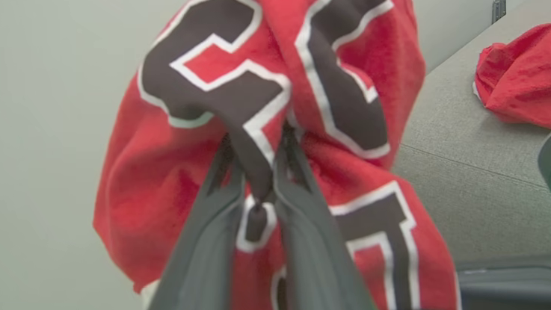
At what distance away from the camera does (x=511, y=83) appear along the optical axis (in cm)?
40.7

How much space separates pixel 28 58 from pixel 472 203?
0.562 m

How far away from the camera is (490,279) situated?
0.331 ft

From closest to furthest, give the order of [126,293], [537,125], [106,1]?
[537,125]
[106,1]
[126,293]

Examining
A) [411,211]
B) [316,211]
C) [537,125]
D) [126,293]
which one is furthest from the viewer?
[126,293]

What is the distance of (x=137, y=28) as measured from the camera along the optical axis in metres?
0.510

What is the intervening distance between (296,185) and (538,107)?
0.430 m

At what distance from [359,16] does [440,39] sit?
1204 millimetres

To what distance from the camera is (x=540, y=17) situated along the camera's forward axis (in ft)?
2.255

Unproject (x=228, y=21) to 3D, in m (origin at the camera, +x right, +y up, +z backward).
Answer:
(-0.013, 0.037, -0.097)

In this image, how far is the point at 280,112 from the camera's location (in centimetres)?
8.6

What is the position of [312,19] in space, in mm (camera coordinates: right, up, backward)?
(10, 35, -91)

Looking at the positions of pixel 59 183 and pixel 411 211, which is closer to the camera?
pixel 411 211

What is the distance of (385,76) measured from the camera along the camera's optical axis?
0.109m

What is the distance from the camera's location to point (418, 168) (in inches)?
18.79

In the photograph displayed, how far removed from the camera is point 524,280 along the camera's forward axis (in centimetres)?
9.8

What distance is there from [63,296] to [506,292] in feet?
2.046

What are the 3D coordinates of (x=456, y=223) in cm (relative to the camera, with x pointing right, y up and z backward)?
(21.7, -8.2, -45.0)

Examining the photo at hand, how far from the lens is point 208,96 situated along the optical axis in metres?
0.086

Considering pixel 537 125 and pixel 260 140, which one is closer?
pixel 260 140

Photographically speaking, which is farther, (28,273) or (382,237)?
(28,273)

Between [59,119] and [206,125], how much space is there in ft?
1.561

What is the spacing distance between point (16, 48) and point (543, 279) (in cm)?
52.9
